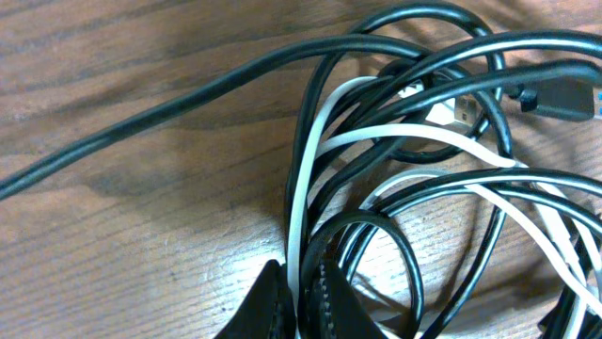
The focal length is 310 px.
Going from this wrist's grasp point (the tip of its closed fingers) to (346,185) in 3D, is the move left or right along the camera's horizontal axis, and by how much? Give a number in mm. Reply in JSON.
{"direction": "right", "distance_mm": 18}

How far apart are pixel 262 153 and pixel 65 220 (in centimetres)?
8.2

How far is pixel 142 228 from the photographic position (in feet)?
0.396

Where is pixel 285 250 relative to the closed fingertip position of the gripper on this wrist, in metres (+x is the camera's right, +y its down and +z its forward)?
(-0.006, -0.002, 0.027)

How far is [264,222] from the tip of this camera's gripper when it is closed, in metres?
0.034

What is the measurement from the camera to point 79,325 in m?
0.126

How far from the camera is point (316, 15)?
0.112m

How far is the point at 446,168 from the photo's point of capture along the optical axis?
4.84 inches

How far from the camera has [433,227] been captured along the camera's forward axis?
5.03 inches

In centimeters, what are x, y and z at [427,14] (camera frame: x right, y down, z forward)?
(4.4, -5.5, 10.7)

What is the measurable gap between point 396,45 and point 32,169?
5.48 inches

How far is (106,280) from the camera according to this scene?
0.404ft

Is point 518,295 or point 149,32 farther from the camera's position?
point 518,295

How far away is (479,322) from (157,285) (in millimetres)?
141

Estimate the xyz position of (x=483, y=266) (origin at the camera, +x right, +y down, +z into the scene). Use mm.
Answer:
(74, 40, 125)

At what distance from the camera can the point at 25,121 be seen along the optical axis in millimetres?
112

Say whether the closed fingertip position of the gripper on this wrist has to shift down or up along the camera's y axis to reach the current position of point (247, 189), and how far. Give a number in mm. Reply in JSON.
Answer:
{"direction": "up", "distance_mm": 26}

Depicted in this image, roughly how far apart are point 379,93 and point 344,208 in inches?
1.82

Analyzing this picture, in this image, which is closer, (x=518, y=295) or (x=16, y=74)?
(x=16, y=74)

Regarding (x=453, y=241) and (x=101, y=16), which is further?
(x=453, y=241)

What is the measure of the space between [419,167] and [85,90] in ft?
0.425

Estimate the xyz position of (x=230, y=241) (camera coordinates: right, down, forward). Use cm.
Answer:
(-2.9, 2.9, 12.4)

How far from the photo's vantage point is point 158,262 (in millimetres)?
123

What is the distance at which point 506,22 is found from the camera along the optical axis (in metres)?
0.116

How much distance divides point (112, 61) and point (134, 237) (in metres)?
0.067
